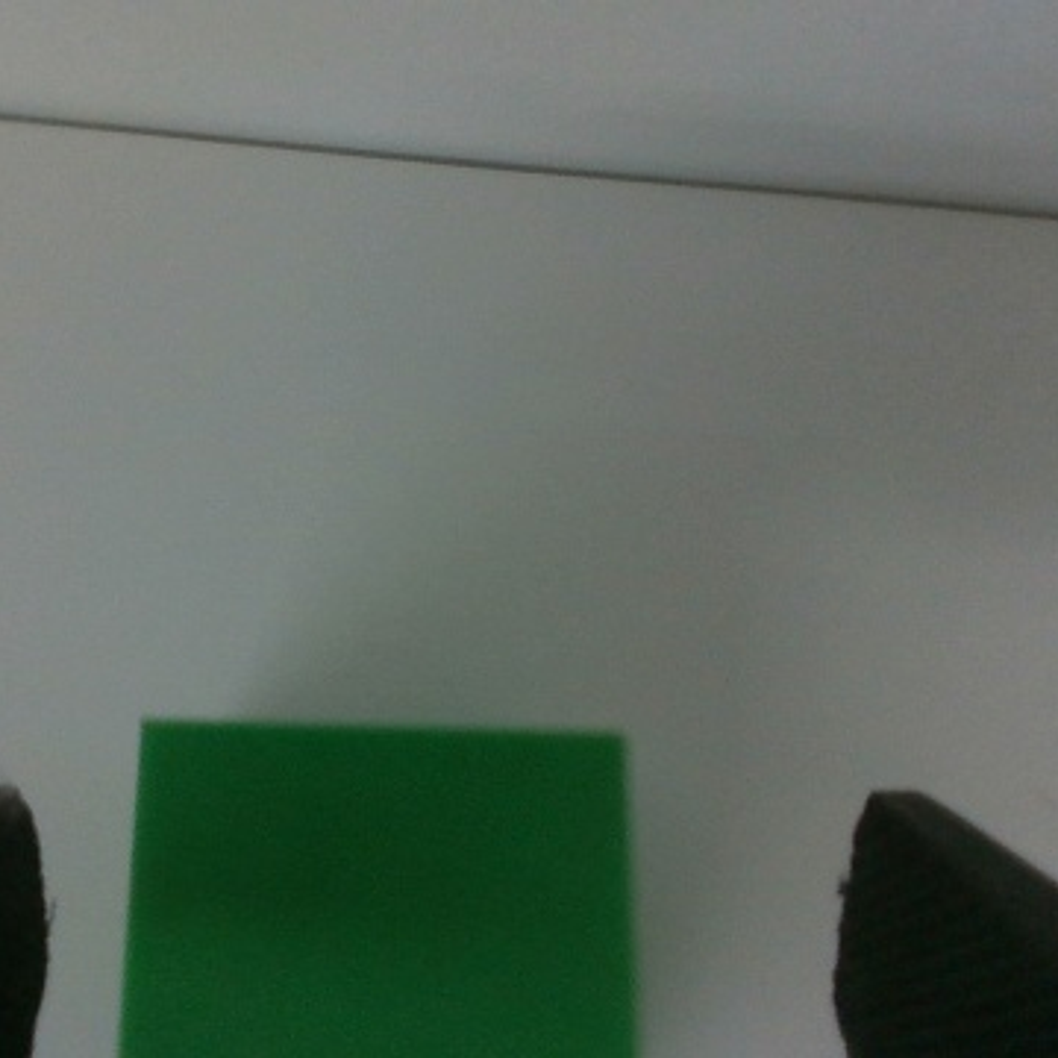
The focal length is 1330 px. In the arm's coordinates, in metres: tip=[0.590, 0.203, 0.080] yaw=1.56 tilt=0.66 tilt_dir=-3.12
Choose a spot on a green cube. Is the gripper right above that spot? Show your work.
Green cube: pixel (383, 889)
Going straight down, the gripper lands at: (435, 895)
Gap right in the picture: about -0.006 m
Gap up in the picture: about 0.001 m
Picture right, in the arm's axes = (cos(yaw), sin(yaw)) = (cos(1.56), sin(1.56)) = (0.011, 1.000)
Picture up, in the arm's axes = (-sin(yaw), cos(yaw)) = (-1.000, 0.011)
Move = gap right * picture right + gap up * picture up = -0.006 * (0.011, 1.000) + 0.001 * (-1.000, 0.011) = (-0.001, -0.006) m
New position = tip + move = (0.590, 0.203) + (-0.001, -0.006) = (0.589, 0.197) m
Distance to move = sqrt((-0.001)^2 + (-0.006)^2) = 0.006 m
Lined up (within 0.02 m)? 0.006 < 0.02, so yes
